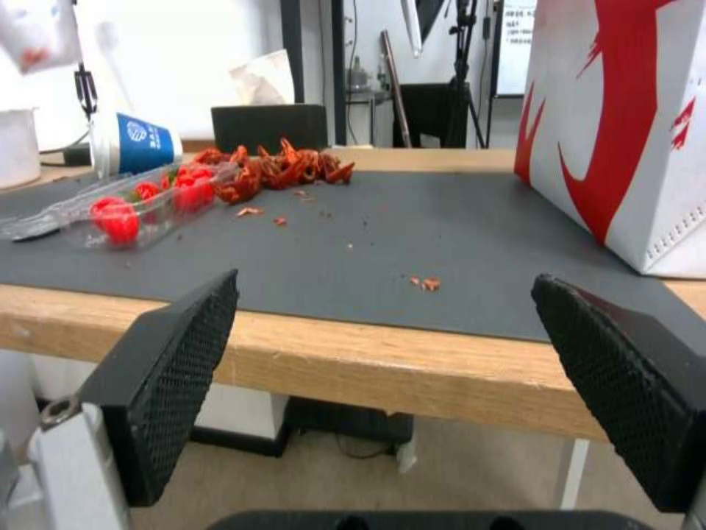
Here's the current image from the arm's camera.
Query: Estimate the distance between the camera and the mat at (x=368, y=244). I need it in mm. A rough figure will do. Number only.
Result: 318
Query: Estimate the distance between the camera and pixel (x=472, y=405). I need it in mm. A rough figure will do. Number only.
Result: 175
Query: Estimate the distance between the camera and pixel (x=437, y=264). I need it in mm. A rough figure will do. Number only.
Result: 276
Query: Estimate the distance between the camera and pixel (x=293, y=411). I need it in mm. A rough figure will do. Number only.
Result: 1219
